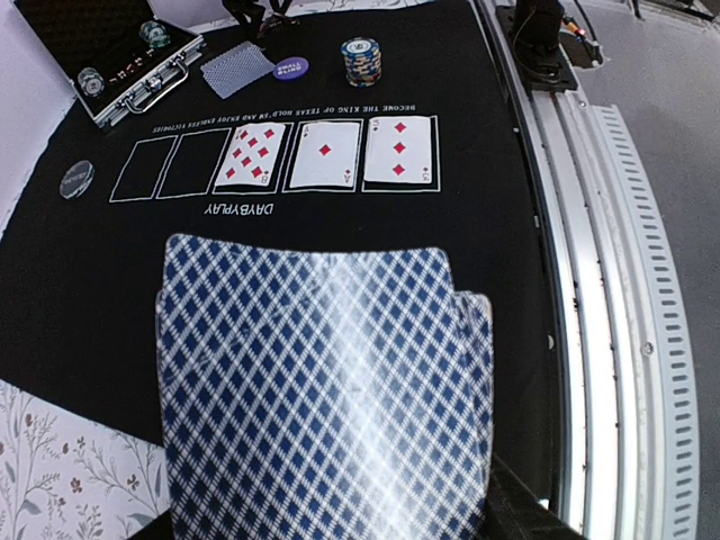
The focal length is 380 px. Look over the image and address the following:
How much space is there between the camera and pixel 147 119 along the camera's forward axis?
44.8cm

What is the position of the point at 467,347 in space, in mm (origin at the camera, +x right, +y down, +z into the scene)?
(22, 17, 75)

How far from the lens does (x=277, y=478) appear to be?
0.059 m

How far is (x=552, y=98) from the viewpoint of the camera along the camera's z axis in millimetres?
373

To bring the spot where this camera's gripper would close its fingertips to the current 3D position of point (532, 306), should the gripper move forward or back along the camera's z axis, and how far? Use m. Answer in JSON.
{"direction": "forward", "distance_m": 0.170}

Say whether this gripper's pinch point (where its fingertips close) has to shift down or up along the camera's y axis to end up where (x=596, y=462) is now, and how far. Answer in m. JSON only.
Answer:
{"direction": "down", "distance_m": 0.096}

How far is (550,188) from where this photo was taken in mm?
323

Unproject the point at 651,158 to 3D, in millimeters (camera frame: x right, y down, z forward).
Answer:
(321, -117, 321)

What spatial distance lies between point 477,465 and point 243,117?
436 mm

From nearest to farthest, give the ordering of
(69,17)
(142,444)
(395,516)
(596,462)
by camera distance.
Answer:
(395,516) → (596,462) → (142,444) → (69,17)

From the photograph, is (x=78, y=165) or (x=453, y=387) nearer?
(x=453, y=387)

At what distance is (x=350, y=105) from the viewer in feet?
1.301

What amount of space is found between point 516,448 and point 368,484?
0.208 m

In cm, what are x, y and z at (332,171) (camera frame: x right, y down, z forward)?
(-2.3, -8.8, 35.5)

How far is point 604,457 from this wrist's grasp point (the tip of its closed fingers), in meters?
0.243

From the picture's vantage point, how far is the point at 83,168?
422 mm

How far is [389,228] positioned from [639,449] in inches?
10.96

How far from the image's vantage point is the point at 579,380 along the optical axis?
25.0 centimetres

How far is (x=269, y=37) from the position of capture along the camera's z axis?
488 mm

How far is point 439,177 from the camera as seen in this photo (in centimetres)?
33.6

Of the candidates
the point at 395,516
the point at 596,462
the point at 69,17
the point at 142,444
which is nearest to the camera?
the point at 395,516

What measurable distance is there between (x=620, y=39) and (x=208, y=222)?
61.8cm

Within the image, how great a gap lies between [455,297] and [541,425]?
20.5 centimetres

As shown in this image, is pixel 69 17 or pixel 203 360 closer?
pixel 203 360

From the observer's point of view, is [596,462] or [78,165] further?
[78,165]

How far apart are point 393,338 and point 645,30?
27.75 inches

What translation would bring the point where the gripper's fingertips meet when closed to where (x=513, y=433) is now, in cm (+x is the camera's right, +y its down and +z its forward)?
(10.5, 6.2, 13.3)
